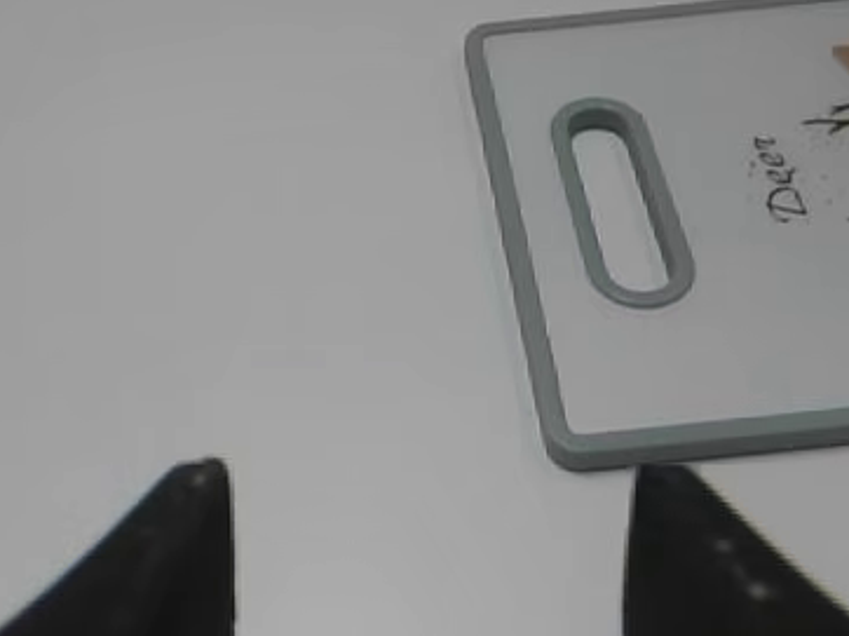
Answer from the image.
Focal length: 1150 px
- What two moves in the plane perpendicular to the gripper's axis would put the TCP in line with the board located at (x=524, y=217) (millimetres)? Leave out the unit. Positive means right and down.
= 41, 75
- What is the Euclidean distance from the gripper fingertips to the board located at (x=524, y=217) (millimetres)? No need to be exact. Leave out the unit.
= 330
